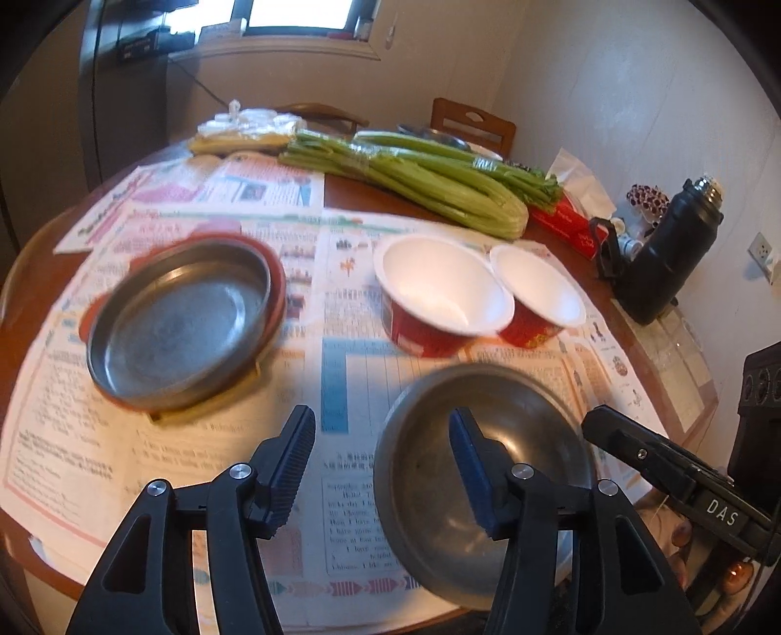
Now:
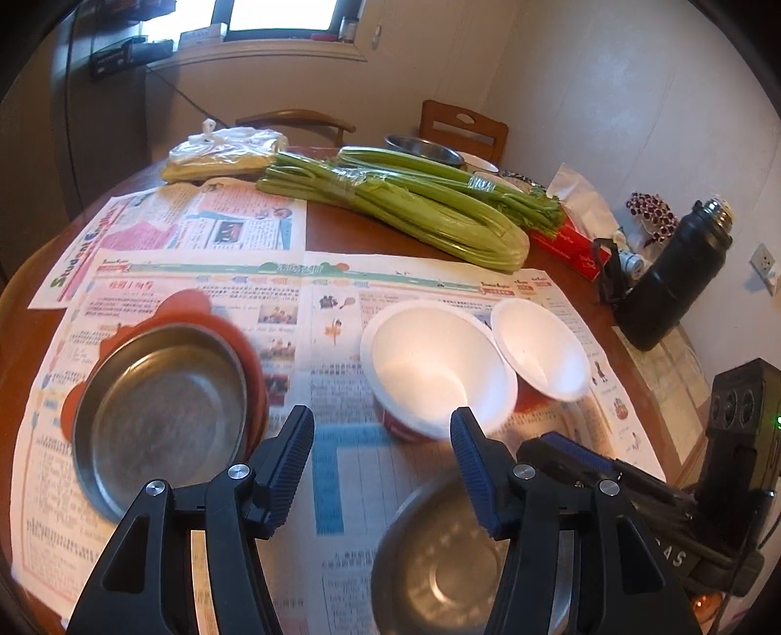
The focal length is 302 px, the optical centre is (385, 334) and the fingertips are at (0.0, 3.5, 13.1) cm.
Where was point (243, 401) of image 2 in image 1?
[265, 297]
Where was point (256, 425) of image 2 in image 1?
[274, 318]
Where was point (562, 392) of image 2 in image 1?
[559, 318]
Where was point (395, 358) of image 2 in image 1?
[403, 281]
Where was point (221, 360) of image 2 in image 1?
[248, 269]
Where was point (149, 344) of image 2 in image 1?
[179, 261]
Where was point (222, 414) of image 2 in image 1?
[243, 312]
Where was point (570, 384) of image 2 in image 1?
[567, 314]
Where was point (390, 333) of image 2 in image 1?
[400, 257]
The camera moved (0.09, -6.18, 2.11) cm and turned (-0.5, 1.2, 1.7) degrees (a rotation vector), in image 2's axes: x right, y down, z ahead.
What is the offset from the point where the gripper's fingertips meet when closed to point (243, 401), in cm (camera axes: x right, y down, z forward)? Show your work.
Match in image 1: (265, 297)
Lens distortion: too large to triangulate
Depth by eye ≈ 14.3 cm
Right of the camera ≈ -7.4 cm
Down from the camera ≈ 3.5 cm
Offset = (right, down, depth) - fingertips = (-7.4, 3.5, 14.3) - (0.0, 3.5, 13.1) = (-7.4, 0.0, 1.2) cm
Between the fingers? no
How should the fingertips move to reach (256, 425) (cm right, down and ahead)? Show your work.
Match in image 1: (274, 318)
Lens distortion: too large to triangulate
Depth by eye ≈ 15.2 cm
Right of the camera ≈ -7.1 cm
Down from the camera ≈ 5.1 cm
Offset = (right, down, depth) - fingertips = (-7.1, 5.1, 15.2) - (0.0, 3.5, 13.1) = (-7.1, 1.6, 2.1) cm
Between the fingers? no
